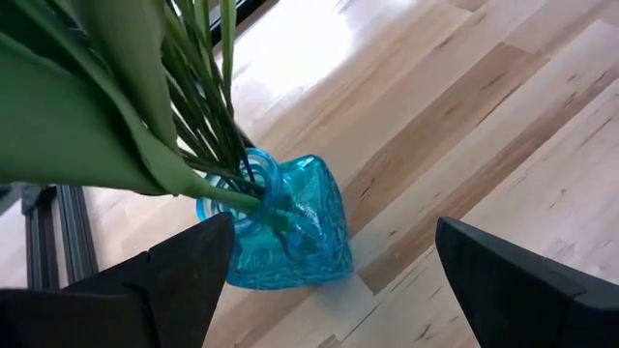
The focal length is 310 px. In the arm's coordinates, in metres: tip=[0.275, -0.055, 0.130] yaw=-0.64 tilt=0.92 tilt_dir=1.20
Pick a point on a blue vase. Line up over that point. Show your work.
Blue vase: at (291, 254)
Spot straight below the gripper: (388, 293)
Offset right in the picture ≈ -0.042 m
Offset up in the picture ≈ 0.011 m
Picture right, in the arm's axes = (cos(yaw), sin(yaw)) = (cos(-0.64), sin(-0.64)) = (0.802, -0.597)
Picture up, in the arm's axes = (-sin(yaw), cos(yaw)) = (0.597, 0.802)
Move = offset right × picture right + offset up × picture up = -0.042 × (0.802, -0.597) + 0.011 × (0.597, 0.802) = (-0.027, 0.034) m
New position = tip + move = (0.275, -0.055) + (-0.027, 0.034) = (0.248, -0.021) m
Length of the move = √((-0.027)² + 0.034²) = 0.043 m
Lined up to begin with (within 0.02 m)? 0.043 ≥ 0.02, so no
